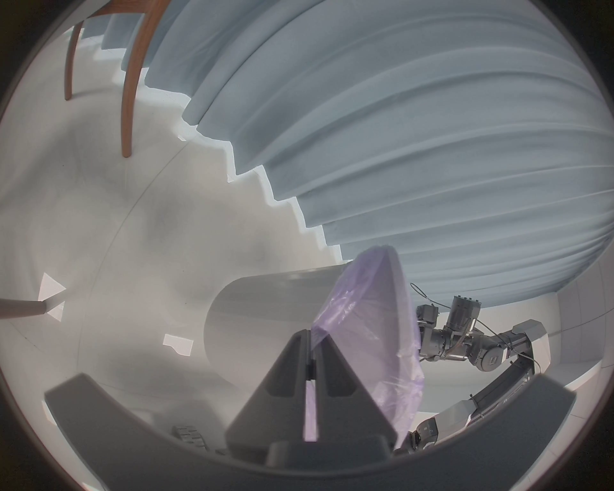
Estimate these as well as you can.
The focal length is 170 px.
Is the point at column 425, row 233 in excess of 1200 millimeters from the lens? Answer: nope
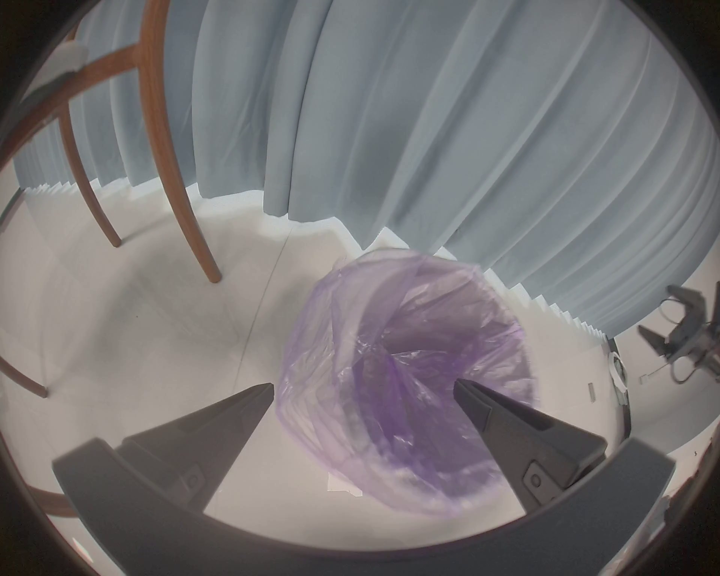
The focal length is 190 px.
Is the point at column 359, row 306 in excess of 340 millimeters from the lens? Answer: nope
